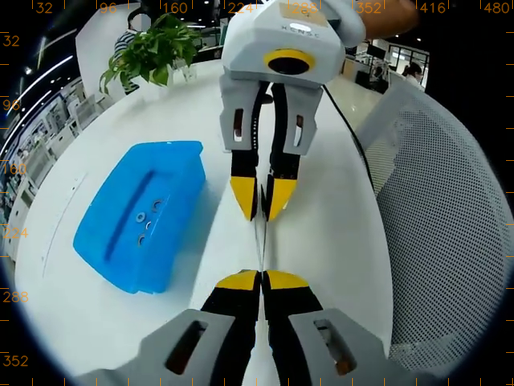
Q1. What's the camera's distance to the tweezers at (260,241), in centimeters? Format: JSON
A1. {"answer_cm": 16.0}

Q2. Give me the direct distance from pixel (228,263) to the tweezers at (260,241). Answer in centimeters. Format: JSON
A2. {"answer_cm": 3.8}

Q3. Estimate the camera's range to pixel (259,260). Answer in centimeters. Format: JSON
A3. {"answer_cm": 14.7}

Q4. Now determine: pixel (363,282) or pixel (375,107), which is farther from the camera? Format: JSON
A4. {"answer": "pixel (375,107)"}

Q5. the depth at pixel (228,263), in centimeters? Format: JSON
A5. {"answer_cm": 14.6}

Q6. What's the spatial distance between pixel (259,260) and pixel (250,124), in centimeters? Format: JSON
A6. {"answer_cm": 11.9}

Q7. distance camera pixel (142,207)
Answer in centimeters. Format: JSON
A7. {"answer_cm": 18.1}

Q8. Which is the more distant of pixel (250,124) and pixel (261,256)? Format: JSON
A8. {"answer": "pixel (261,256)"}

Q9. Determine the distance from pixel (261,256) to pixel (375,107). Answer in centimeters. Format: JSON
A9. {"answer_cm": 31.5}

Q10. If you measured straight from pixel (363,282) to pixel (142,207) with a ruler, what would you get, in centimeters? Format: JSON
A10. {"answer_cm": 26.7}

